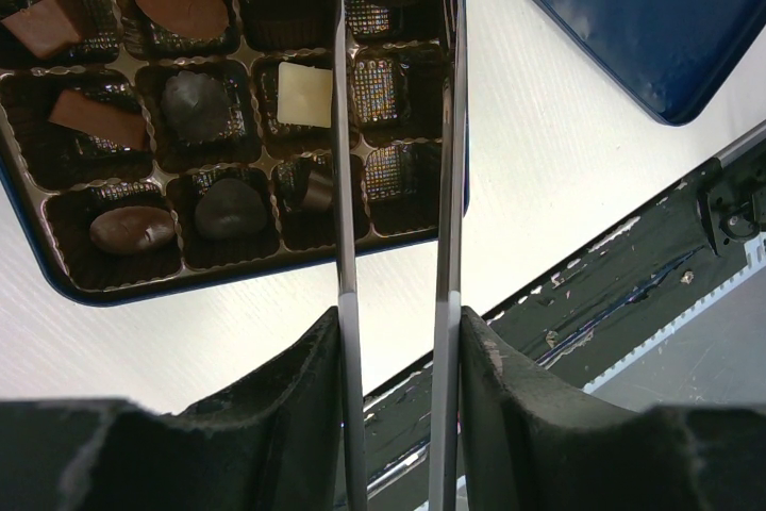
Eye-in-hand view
[request] Tell me whether the brown chocolate at (x=82, y=114) is left or right of the end effector.
Options: left | right
[reply] left
[request] What distance along the pointing axis separates the jaws from the brown chocolate at (x=82, y=114)?
Options: 8.6 cm | 14.8 cm
[reply] 8.6 cm
